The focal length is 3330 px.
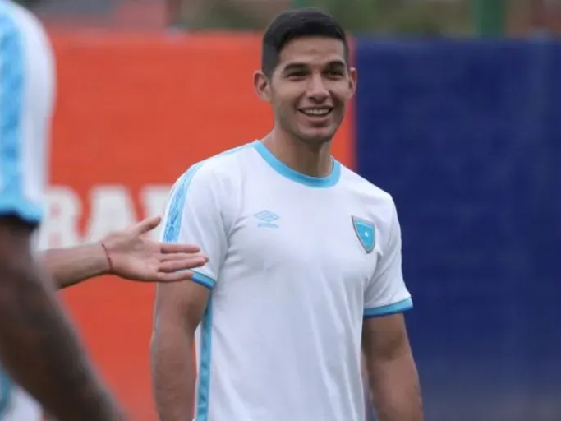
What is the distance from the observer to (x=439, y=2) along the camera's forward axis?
7146 cm

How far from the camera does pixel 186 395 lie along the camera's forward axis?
30.5 feet

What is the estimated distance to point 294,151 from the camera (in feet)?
32.0

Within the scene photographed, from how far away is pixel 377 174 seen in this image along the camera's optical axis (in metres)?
20.5

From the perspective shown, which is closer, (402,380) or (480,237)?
(402,380)

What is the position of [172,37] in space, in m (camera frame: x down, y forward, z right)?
(-1.02, 19.67, -0.64)

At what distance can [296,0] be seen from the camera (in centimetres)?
2177

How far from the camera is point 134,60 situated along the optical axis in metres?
19.5

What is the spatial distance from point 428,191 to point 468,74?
788 millimetres

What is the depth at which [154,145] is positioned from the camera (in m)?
19.6

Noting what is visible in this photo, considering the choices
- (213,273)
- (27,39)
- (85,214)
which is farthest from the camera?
(85,214)

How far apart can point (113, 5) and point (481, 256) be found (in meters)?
42.8

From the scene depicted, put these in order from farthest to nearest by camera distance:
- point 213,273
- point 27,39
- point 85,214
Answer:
point 85,214, point 213,273, point 27,39

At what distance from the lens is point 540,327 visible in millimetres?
21197

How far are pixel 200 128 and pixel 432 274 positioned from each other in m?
1.95

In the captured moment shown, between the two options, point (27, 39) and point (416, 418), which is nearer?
point (27, 39)

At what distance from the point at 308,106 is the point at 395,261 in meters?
0.52

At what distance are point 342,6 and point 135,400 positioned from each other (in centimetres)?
3998

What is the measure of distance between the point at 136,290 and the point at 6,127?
566 inches

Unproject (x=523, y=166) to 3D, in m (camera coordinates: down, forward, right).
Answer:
(-0.28, 21.09, 1.54)

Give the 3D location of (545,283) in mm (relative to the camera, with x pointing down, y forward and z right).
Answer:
(462, 21197, 1688)

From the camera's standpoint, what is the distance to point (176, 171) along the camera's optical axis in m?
19.7
